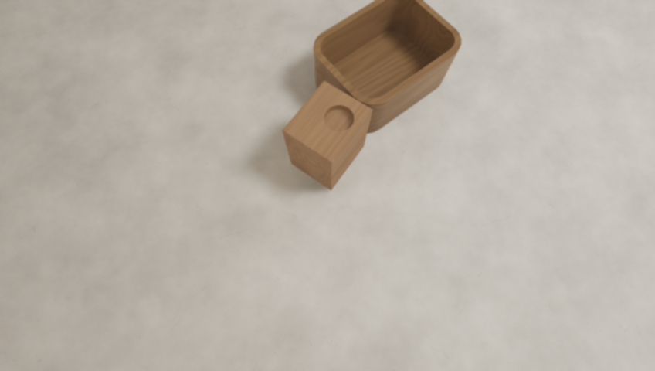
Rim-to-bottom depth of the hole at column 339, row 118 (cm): 0.7
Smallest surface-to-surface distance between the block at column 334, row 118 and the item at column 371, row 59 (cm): 1.0
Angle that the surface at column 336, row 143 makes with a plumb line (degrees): 90
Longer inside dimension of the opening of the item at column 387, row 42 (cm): 12.2
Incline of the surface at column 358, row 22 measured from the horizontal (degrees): 90
